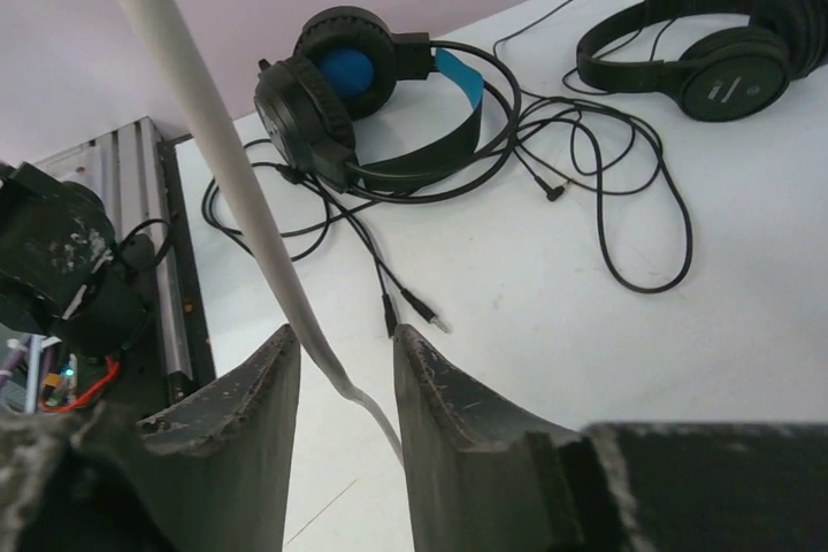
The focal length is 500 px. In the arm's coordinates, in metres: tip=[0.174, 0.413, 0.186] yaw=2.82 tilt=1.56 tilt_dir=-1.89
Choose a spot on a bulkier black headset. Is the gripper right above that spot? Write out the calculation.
Bulkier black headset: at (327, 86)
Where the gripper would land: (421, 494)
Offset right in the picture ≈ -0.035 m
Offset up in the picture ≈ 0.287 m
Picture right, in the arm's axes = (cos(yaw), sin(yaw)) = (cos(2.82), sin(2.82)) = (-0.949, 0.316)
Picture up, in the arm's axes = (-sin(yaw), cos(yaw)) = (-0.316, -0.949)
Move = offset right × picture right + offset up × picture up = -0.035 × (-0.949, 0.316) + 0.287 × (-0.316, -0.949) = (-0.057, -0.283) m
Target = tip + move = (0.174, 0.413) + (-0.057, -0.283) = (0.117, 0.130) m
Distance to move = √((-0.057)² + (-0.283)²) = 0.289 m
Lined up (within 0.02 m)? 0.289 ≥ 0.02, so no
